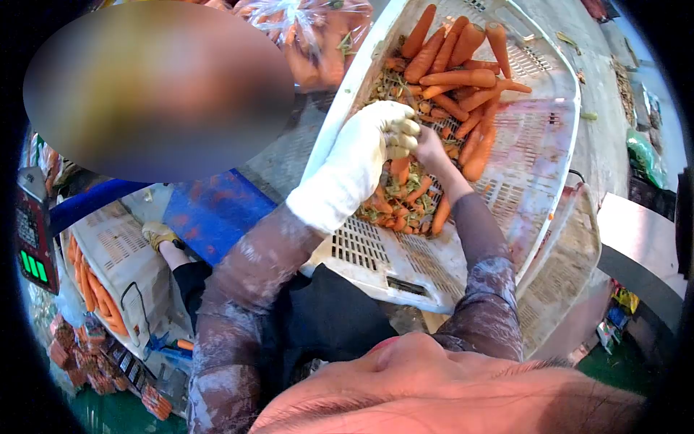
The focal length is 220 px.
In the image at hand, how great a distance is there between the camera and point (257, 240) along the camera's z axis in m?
0.221

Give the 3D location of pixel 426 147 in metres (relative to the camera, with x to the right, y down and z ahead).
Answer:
(0.142, -0.150, 0.404)

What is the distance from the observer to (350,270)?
34.9cm

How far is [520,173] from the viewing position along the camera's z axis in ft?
1.431

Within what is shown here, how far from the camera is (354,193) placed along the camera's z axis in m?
0.222

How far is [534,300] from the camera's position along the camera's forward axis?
660mm

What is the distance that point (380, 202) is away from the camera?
0.561m

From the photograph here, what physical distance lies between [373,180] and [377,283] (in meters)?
0.182

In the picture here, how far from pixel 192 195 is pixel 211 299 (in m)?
0.474

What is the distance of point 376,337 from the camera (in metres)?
0.285

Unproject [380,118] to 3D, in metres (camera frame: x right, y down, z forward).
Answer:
(0.027, -0.110, 0.211)

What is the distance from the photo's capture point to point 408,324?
2.477ft

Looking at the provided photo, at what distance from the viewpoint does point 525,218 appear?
0.395 metres

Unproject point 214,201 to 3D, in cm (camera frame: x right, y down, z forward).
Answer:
(-38.2, -6.2, 52.0)

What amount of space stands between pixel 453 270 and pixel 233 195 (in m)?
0.616
